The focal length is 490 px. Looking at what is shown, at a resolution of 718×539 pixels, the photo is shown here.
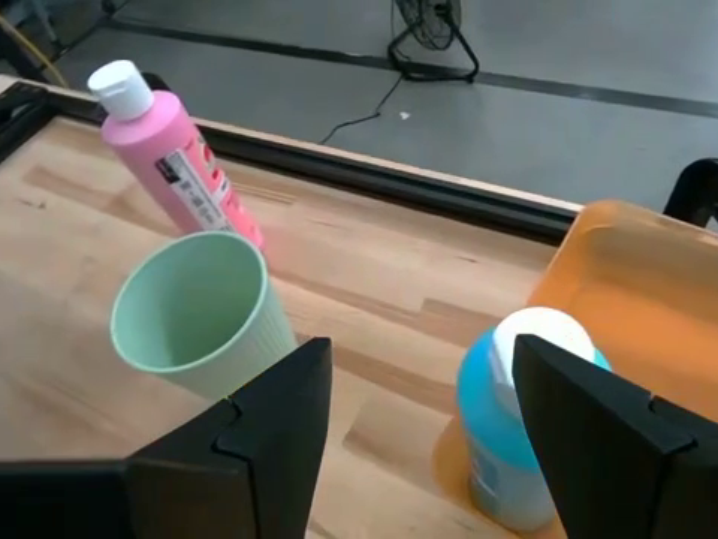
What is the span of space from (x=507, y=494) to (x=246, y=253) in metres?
0.172

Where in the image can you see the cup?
[196,318]

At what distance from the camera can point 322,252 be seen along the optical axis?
384 mm

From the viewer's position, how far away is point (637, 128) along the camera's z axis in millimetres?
1516

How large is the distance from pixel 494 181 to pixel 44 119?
123.0 cm

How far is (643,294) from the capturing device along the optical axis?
30.0cm

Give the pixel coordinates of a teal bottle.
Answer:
[518, 412]

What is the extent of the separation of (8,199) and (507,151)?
1400mm

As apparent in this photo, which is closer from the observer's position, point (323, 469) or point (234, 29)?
point (323, 469)

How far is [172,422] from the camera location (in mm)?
329

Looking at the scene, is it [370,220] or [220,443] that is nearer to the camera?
[220,443]

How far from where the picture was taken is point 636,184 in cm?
138.9

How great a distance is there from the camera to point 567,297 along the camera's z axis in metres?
0.313

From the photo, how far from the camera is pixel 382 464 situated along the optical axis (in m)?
0.282

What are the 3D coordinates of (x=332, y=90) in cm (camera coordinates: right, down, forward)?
(-10.4, -73.1, 198.9)

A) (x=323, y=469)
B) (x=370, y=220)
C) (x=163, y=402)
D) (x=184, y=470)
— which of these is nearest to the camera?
(x=184, y=470)

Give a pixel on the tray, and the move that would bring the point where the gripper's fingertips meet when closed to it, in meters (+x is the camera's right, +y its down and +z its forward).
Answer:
[705, 322], offset (0.195, 0.014, 0.175)

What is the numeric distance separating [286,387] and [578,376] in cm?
4.8

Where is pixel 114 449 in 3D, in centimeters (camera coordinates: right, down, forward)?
(-16.1, 11.9, 32.7)

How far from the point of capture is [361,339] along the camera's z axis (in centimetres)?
33.3
